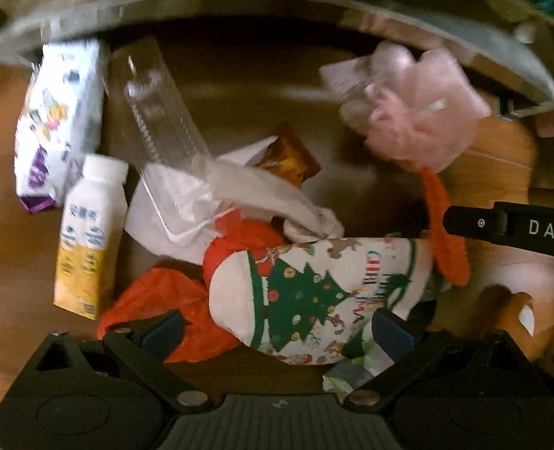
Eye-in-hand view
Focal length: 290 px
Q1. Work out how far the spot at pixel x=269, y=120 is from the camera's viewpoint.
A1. Close to 0.253 metres.

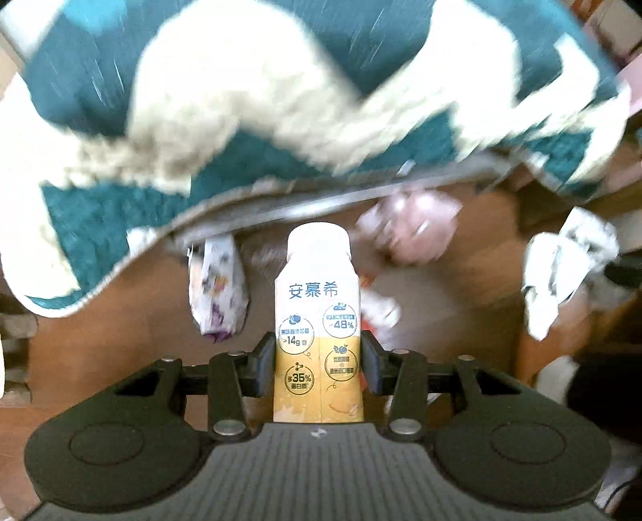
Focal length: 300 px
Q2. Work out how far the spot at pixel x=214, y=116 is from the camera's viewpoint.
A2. Close to 0.138 metres.

